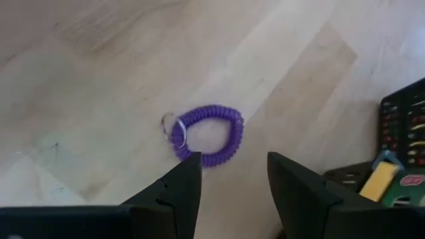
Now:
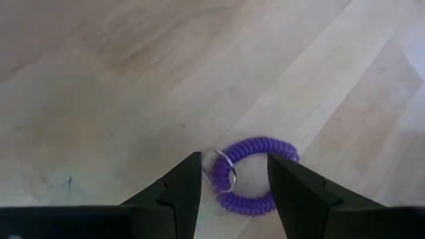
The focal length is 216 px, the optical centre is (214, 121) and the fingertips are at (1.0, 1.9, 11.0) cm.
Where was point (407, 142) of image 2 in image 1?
[344, 107]
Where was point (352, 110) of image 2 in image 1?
[294, 81]
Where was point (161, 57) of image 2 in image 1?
[124, 46]
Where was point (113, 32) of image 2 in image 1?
[85, 27]
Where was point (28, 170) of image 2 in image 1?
[24, 137]
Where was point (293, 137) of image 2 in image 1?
[240, 105]
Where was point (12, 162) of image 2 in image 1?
[11, 131]
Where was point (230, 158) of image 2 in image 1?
[185, 122]
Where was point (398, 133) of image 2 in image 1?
[335, 99]
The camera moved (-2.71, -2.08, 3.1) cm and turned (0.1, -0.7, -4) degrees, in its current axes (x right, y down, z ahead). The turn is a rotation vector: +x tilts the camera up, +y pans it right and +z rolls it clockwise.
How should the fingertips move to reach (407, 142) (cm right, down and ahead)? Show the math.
Match in image 1: (344, 107)
Lens distortion: small
With the camera's turn undone = (344, 107) rotated by (-0.1, 0.7, 4) degrees = (348, 117)
Disparity in x = 348 - 407 = -59 px
Pixels from centre = 348 - 214 = 134 px
Depth = (focal length × move right - pixels from centre × move ahead) / disparity = (216 × (-2.71) - 134 × 3.1) / (-59) = (-585.36 - 415.4) / (-59) = -1000.76 / (-59) = 17.0 cm
Right of the camera ≈ 15.5 cm
Down from the camera ≈ 1.7 cm
Offset = (right, down, depth) - fingertips = (15.5, 1.7, 17.0) - (1.0, 1.9, 11.0) = (14.5, -0.2, 6.0) cm
Between the fingers? no
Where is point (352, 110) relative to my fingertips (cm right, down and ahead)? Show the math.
Match in image 1: (294, 81)
Lens distortion: small
With the camera's turn undone = (294, 81) rotated by (-0.1, 0.7, 4) degrees = (300, 87)
Disparity in x = 300 - 352 = -52 px
Pixels from centre = 300 - 214 = 86 px
Depth = (focal length × move right - pixels from centre × move ahead) / disparity = (216 × (-2.71) - 86 × 3.1) / (-52) = (-585.36 - 266.6) / (-52) = -851.96 / (-52) = 16.4 cm
Right of the camera ≈ 10.7 cm
Down from the camera ≈ -0.8 cm
Offset = (right, down, depth) - fingertips = (10.7, -0.8, 16.4) - (1.0, 1.9, 11.0) = (9.7, -2.7, 5.4) cm
Between the fingers? no
